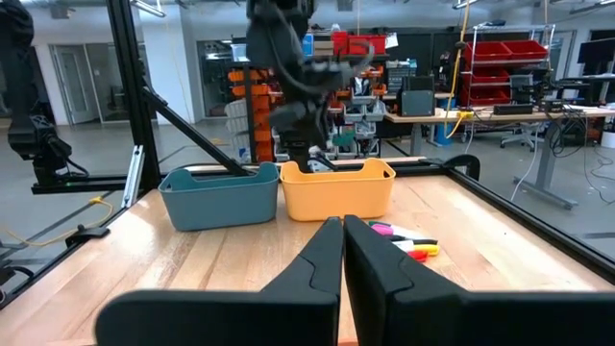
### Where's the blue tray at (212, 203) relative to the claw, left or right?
The answer is left.

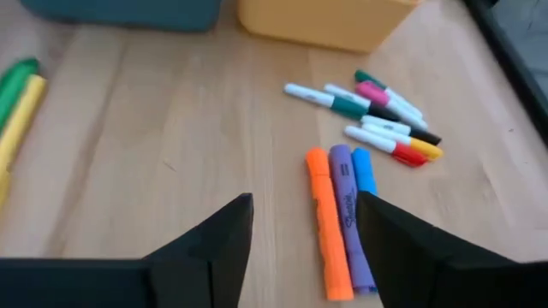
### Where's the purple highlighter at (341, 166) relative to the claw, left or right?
The answer is right.

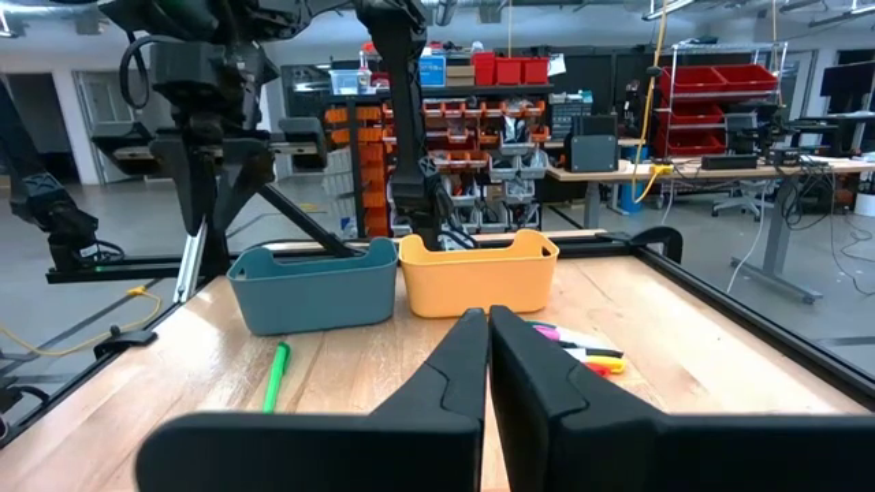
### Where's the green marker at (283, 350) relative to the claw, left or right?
The answer is left.

